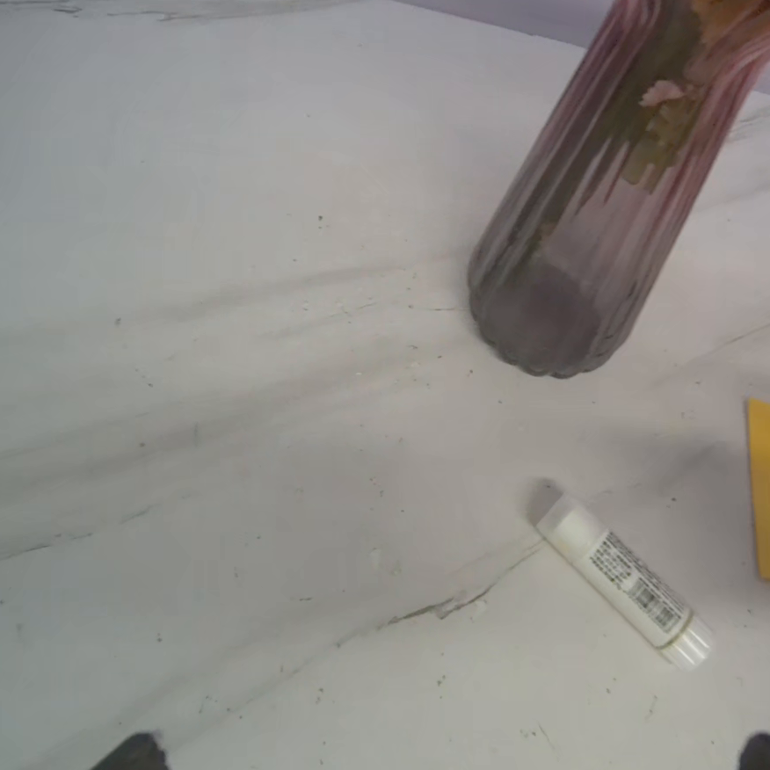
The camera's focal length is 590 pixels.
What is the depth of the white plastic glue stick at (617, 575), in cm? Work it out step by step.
Physical size ≈ 10.4 cm
Edges: (549, 508), (704, 659)
Apparent size = √((704 - 549)² + (659 - 508)²) = 216 px
Depth = focal length × physical size / apparent size = 590 × 10.4 / 216 = 28.4 cm
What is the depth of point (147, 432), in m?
0.291
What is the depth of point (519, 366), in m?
0.351
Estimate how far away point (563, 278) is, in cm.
28.5
